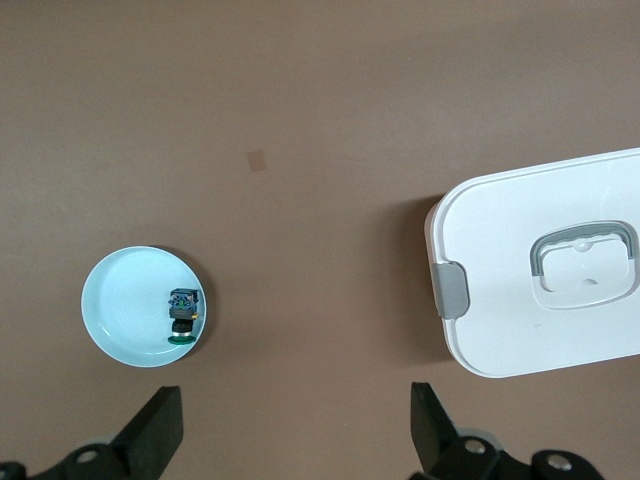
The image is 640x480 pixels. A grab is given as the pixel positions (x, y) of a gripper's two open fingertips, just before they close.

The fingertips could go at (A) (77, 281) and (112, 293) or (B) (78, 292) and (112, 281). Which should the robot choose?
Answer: A

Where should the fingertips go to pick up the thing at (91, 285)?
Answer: [[162, 308], [220, 317]]

